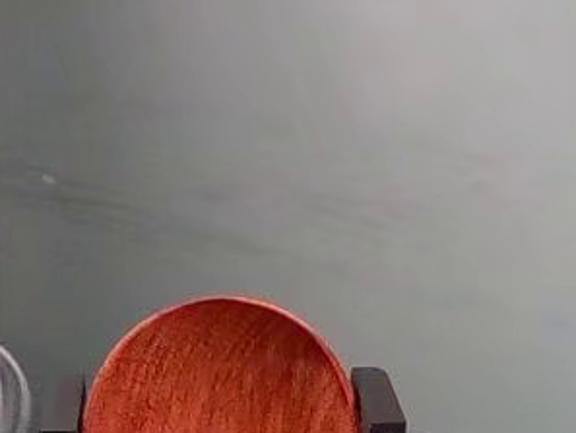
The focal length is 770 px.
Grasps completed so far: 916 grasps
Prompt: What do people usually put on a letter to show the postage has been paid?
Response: A postage stamp

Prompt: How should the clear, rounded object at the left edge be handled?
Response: Approach it slowly and grip it gently, since it may be breakable.

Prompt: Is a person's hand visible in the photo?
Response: No, there is no hand in view.

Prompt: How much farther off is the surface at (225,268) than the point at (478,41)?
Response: approximately 13.2 cm

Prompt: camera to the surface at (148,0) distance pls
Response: approximately 83.2 cm

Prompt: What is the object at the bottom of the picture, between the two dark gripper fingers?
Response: A reddish, wood-grained round bowl or dish

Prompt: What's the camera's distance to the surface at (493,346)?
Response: approximately 80.4 cm

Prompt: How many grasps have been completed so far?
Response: 916 grasps have been completed so far.

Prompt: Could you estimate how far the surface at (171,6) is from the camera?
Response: approximately 82.6 cm

